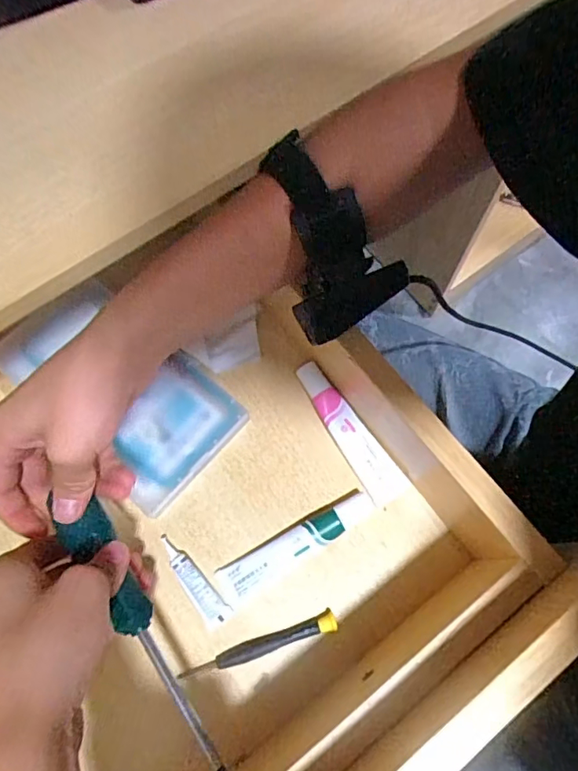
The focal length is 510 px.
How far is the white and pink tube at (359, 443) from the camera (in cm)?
38.3
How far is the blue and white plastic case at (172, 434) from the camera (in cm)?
38.7
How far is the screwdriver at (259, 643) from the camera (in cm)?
33.8
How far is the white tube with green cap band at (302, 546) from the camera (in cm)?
35.7
